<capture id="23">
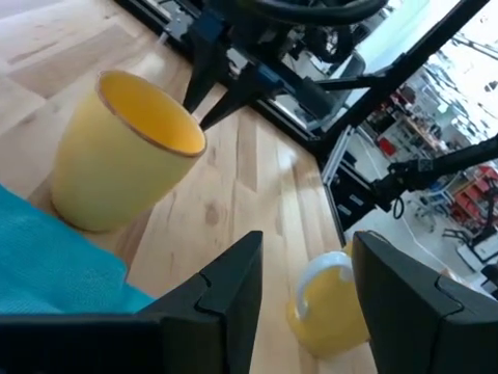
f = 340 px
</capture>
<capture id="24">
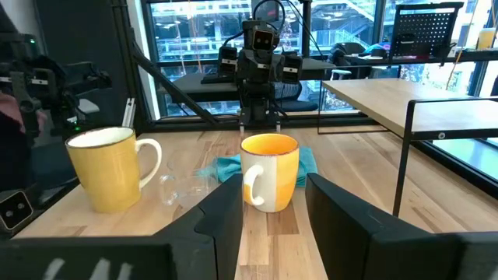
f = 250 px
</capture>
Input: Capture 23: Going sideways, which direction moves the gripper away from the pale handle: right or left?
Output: left
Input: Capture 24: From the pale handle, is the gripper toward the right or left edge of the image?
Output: right
